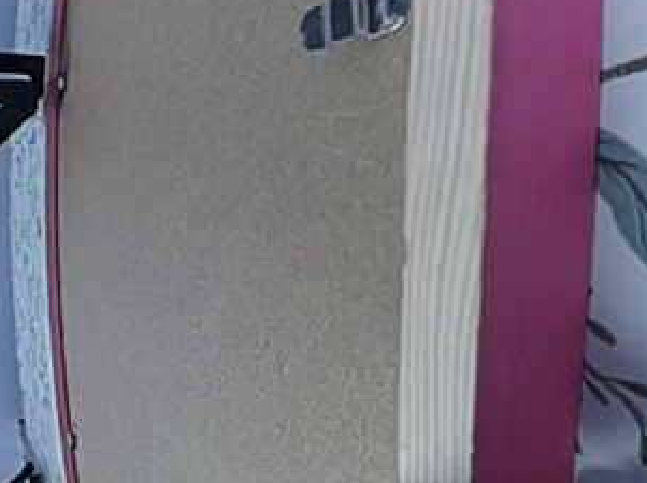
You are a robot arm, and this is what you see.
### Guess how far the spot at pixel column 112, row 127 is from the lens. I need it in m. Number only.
0.26

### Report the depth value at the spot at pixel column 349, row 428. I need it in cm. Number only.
13

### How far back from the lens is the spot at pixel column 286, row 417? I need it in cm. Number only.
14

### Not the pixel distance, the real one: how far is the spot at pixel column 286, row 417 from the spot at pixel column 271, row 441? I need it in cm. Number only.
1

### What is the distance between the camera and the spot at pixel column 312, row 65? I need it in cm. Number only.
13

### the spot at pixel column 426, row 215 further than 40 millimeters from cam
yes

